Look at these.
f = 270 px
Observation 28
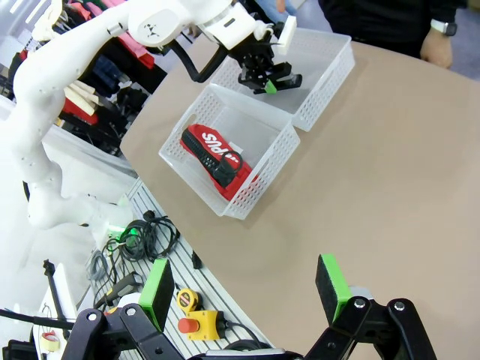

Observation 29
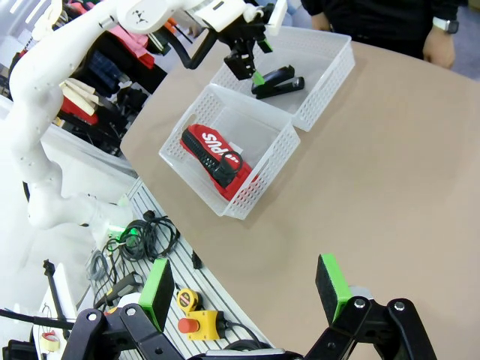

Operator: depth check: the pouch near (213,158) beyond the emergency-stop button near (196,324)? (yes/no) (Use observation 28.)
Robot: No.
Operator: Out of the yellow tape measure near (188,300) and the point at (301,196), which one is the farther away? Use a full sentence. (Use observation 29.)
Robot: Between the yellow tape measure near (188,300) and the point at (301,196), the object deeper in the scene is the yellow tape measure near (188,300).
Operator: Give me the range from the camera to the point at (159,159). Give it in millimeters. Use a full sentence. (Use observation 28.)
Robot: The photo places the point at (159,159) at a depth of 770 mm.
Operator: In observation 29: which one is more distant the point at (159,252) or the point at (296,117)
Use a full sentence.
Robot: Of the point at (159,252) and the point at (296,117), the one with the larger depth is the point at (159,252).
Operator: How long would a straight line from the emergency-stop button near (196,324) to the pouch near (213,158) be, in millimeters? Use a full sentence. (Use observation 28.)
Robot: The distance of the emergency-stop button near (196,324) from the pouch near (213,158) is about 387 mm.
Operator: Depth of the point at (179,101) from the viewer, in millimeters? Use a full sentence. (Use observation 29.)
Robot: By my estimate, the point at (179,101) is 830 mm from the camera.
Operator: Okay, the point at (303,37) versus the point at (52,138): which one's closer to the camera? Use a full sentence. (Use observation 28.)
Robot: Of the two, the point at (303,37) and the point at (52,138), the one nearest the camera is the point at (303,37).
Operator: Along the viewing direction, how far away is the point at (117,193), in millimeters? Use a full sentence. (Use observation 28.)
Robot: The point at (117,193) sits 2055 mm from the camera.
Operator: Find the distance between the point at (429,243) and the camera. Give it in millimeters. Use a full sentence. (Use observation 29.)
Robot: Looking through the camera, the point at (429,243) is about 327 mm away.
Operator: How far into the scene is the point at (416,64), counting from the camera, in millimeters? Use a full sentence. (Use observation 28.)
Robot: From the lens, the point at (416,64) is about 427 mm away.
